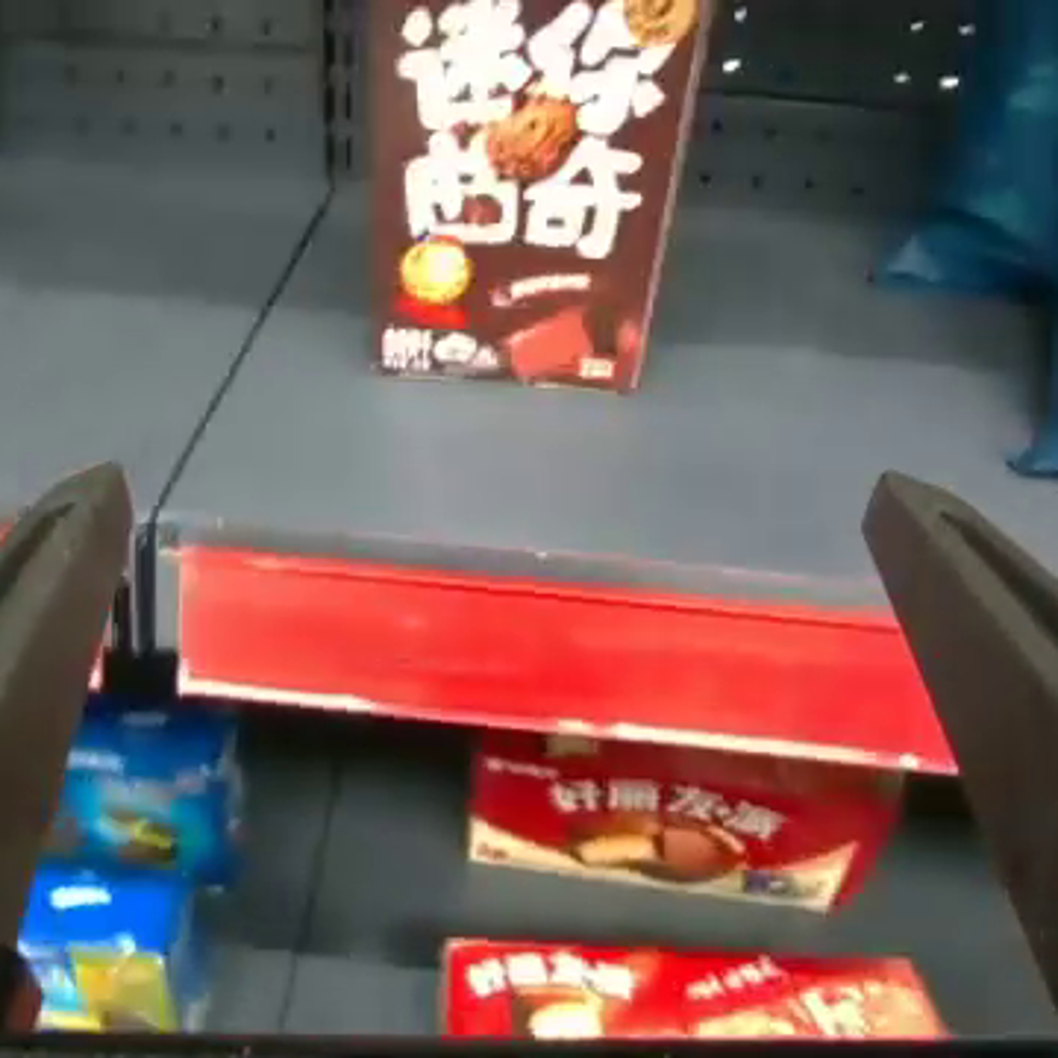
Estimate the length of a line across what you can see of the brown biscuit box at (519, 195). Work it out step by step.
True size ≈ 9.0 cm
Edges: (374, 195), (671, 195)
Size in pixels = 671 - 374 = 297 px
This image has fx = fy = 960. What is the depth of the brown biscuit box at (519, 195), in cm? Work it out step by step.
Distance from the camera = focal length · true size / size in pixels = 960 · 9.0 / 297 = 29.1 cm
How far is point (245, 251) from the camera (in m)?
0.42
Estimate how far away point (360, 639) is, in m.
0.26
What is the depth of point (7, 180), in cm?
46.9
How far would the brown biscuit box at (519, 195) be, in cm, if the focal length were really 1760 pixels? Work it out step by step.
Distance from the camera = focal length · true size / size in pixels = 1760 · 9.0 / 297 = 53.3 cm
